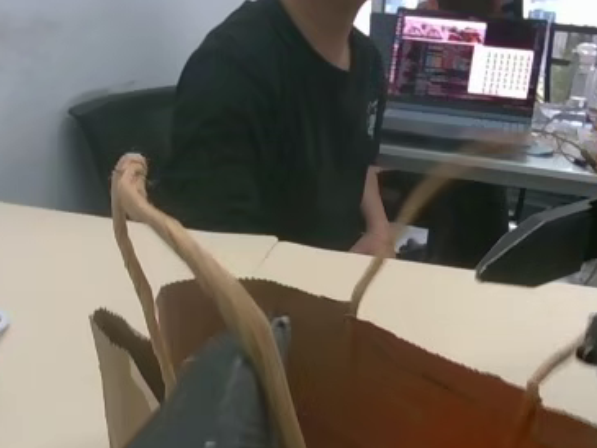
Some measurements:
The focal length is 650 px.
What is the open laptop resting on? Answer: A desk in the background
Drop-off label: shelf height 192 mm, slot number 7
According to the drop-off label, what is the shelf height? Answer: 192 mm
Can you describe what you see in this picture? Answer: A brown paper bag with twisted handles stands open on a pale table close to dark gripper fingers, while someone in a black T-shirt sits behind it near a desk with an open laptop.
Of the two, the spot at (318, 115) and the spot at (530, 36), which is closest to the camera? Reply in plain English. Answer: Between the spot at (318, 115) and the spot at (530, 36), the lens is nearest to the spot at (318, 115).
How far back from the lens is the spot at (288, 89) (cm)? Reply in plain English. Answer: As far as I can tell, the spot at (288, 89) is 94 centimetres from the camera.
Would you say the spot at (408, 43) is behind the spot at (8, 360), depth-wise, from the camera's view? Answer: yes
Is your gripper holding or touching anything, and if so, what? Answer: Possibly a paper bag's handle; contact isn't clear
